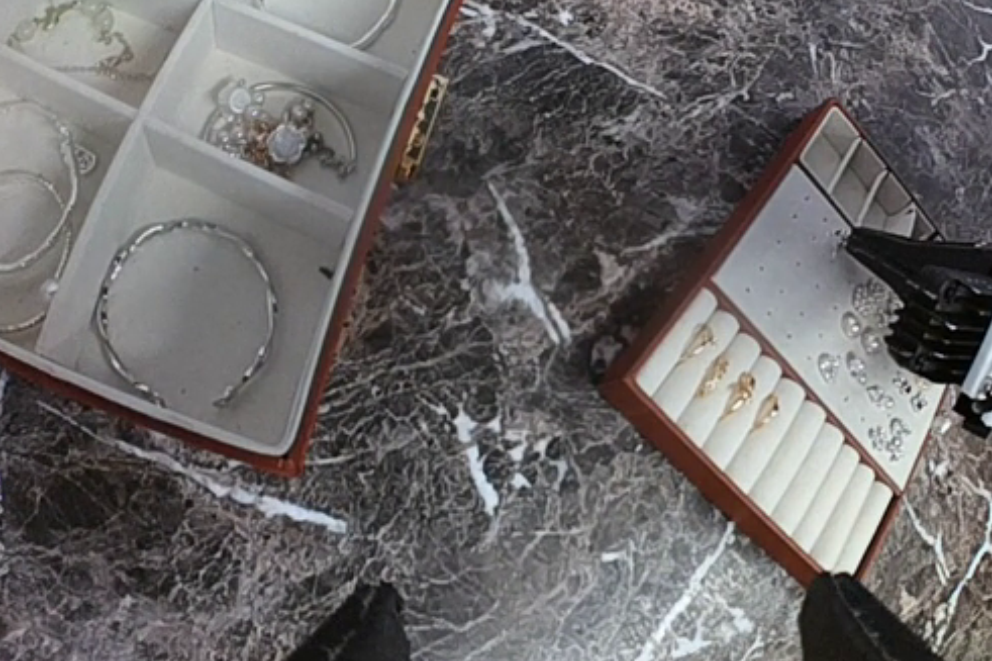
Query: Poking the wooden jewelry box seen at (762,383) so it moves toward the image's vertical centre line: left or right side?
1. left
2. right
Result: 2.
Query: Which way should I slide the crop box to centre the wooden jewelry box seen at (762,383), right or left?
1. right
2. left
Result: 1.
